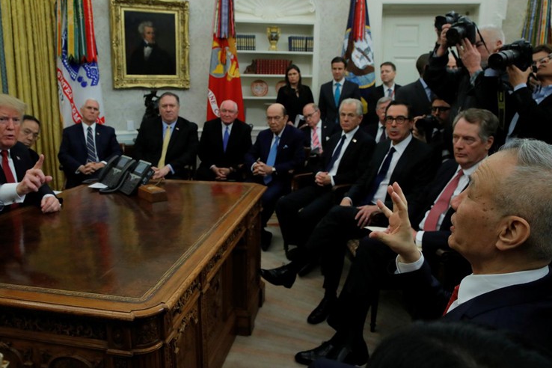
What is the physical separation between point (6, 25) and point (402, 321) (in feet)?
15.5

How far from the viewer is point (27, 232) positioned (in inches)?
77.2

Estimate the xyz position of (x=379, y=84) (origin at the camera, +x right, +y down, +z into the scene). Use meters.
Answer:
(1.41, -1.36, 6.22)

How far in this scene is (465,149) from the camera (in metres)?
2.51

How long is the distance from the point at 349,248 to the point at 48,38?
4.26m

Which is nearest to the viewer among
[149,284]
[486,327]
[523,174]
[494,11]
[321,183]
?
[486,327]

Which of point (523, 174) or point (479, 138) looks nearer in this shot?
point (523, 174)

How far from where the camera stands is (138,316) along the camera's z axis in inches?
49.8

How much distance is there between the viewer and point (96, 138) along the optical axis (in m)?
4.46

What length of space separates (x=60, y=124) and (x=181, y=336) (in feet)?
14.5

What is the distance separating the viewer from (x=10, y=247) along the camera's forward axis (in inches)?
69.2

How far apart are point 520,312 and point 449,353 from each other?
0.67 m

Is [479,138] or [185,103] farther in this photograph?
[185,103]

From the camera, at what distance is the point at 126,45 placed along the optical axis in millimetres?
5739

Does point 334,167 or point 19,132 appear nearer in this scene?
point 19,132

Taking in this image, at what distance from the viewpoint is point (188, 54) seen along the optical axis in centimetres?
603

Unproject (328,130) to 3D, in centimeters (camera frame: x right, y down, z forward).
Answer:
(60, -61, 513)

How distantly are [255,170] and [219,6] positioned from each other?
2.49m

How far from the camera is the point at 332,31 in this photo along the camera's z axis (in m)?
6.27

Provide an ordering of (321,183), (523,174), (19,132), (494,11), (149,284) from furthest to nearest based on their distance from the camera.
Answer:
(494,11), (321,183), (19,132), (149,284), (523,174)

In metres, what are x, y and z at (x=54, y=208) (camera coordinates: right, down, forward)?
(-1.18, 0.13, 2.31)

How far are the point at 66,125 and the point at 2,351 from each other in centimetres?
418

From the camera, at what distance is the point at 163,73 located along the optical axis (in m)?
6.00
